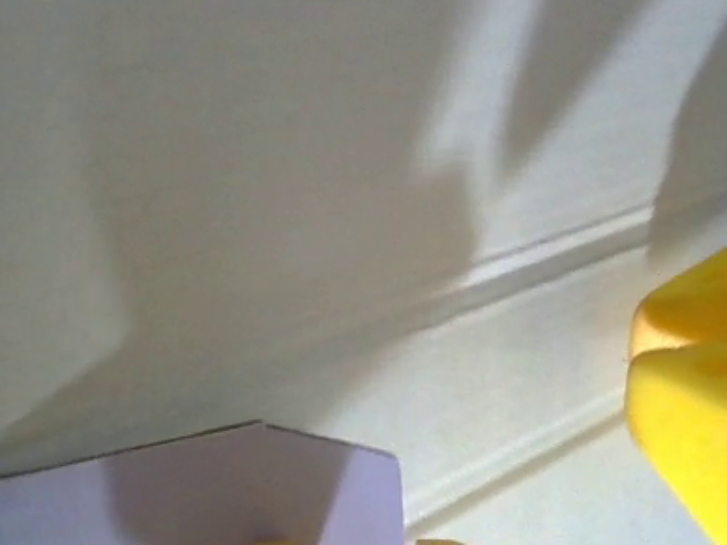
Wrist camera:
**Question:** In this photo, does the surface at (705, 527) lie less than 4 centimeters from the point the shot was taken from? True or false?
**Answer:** false

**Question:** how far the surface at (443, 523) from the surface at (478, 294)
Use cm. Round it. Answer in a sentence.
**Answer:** Measured point to point, the surface at (443, 523) and the surface at (478, 294) are 4 centimeters apart.

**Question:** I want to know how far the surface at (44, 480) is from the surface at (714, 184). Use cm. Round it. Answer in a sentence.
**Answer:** A straight line from the surface at (44, 480) to the surface at (714, 184) would be 13 centimeters long.

